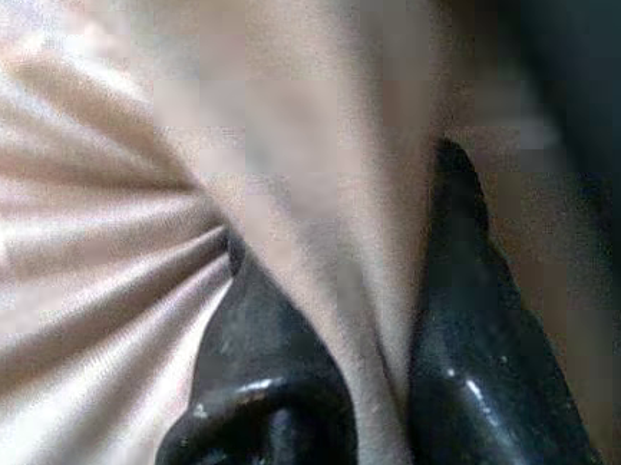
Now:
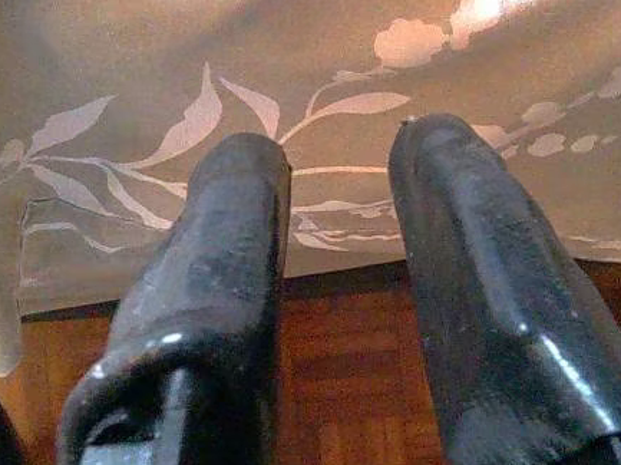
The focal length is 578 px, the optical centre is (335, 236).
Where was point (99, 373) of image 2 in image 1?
on the gripper
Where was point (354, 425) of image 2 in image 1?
out of view
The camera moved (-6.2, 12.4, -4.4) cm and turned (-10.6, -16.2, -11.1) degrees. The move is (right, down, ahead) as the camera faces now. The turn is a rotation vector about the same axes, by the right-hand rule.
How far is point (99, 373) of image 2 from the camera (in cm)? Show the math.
In image 1: it moves with the camera, so can't triangulate
Depth ≈ 6.2 cm
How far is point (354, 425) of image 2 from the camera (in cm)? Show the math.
In image 1: out of view, so can't triangulate
Depth ≈ 91.4 cm
